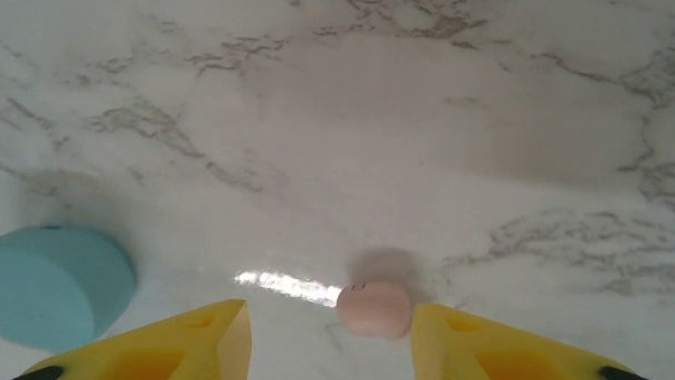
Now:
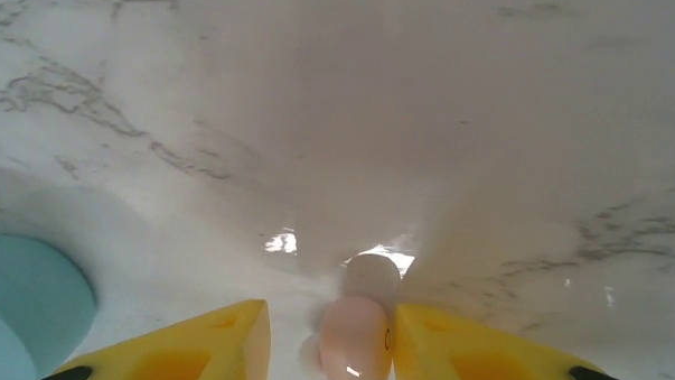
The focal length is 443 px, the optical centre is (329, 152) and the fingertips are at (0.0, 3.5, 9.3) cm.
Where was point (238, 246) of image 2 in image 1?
[261, 242]
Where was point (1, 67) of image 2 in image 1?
[102, 101]
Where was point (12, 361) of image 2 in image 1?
[75, 321]
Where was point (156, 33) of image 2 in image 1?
[226, 89]
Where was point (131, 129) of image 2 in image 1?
[194, 152]
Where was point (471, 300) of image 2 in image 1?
[422, 284]
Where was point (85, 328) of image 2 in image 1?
[124, 306]
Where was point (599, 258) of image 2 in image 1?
[502, 256]
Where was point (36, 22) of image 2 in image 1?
[138, 73]
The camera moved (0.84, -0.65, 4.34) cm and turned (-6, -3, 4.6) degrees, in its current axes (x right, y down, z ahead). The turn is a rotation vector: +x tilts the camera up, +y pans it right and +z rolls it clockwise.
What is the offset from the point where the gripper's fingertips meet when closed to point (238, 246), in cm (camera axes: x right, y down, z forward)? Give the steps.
In image 1: (261, 242)
Lens distortion: small
Without the rotation = (261, 242) rotated by (6, 3, -4.6) degrees = (291, 198)
Disparity in x = 291 - 238 = 53 px
Pixels from centre = 291 - 329 = -38 px
Depth = (focal length * move right - pixels from centre * move ahead) / disparity = (443 * 0.84 - (-38) * 4.34) / 53 = (372.12 - (-164.92)) / 53 = 537.04 / 53 = 10.1 cm
Right of the camera = (x - centre x) * depth / focal length = (238 - 329) * 10.1 / 443 = -2.1 cm
Down from the camera = (y - centre y) * depth / focal length = (246 - 152) * 10.1 / 443 = 2.1 cm
From the fingertips = (right, down, depth) - fingertips = (-2.1, 2.1, 10.1) - (0.0, 3.5, 9.3) = (-2.1, -1.4, 0.8) cm
Between the fingers? maybe
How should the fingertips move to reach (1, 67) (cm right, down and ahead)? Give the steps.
In image 1: (102, 101)
Lens distortion: small
Without the rotation = (102, 101) rotated by (6, 3, -4.6) degrees = (122, 73)
Disparity in x = 122 - 1 = 121 px
Pixels from centre = 122 - 329 = -207 px
Depth = (focal length * move right - pixels from centre * move ahead) / disparity = (443 * 0.84 - (-207) * 4.34) / 121 = (372.12 - (-898.38)) / 121 = 1270.5 / 121 = 10.5 cm
Right of the camera = (x - centre x) * depth / focal length = (1 - 329) * 10.5 / 443 = -7.8 cm
Down from the camera = (y - centre y) * depth / focal length = (67 - 152) * 10.5 / 443 = -2.0 cm
From the fingertips = (right, down, depth) - fingertips = (-7.8, -2.0, 10.5) - (0.0, 3.5, 9.3) = (-7.8, -5.5, 1.2) cm
Between the fingers? no
